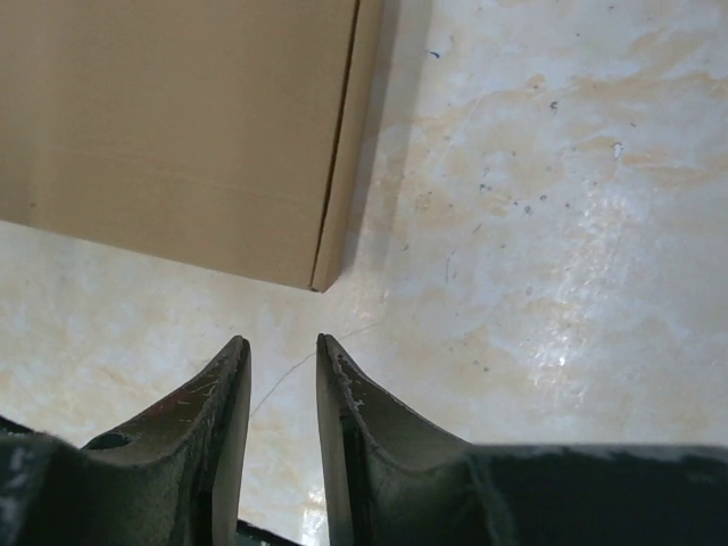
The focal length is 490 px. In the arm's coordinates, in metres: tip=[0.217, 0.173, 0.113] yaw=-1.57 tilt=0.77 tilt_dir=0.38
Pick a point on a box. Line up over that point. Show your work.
Box: pixel (173, 108)
Spot straight below the gripper: (355, 285)
Error right in the image ≈ -0.077 m
Error up in the image ≈ 0.082 m
Image right, in the arm's axes = (cos(yaw), sin(yaw)) = (cos(-1.57), sin(-1.57)) = (0.001, -1.000)
Image up, in the arm's axes = (-sin(yaw), cos(yaw)) = (1.000, 0.001)
Move = error right × image right + error up × image up = -0.077 × (0.001, -1.000) + 0.082 × (1.000, 0.001) = (0.082, 0.077) m
New position = tip + move = (0.217, 0.173) + (0.082, 0.077) = (0.299, 0.250) m
Length of the move = √(0.082² + 0.077²) = 0.112 m
Lined up before moving (within 0.02 m)? 0.112 ≥ 0.02, so no
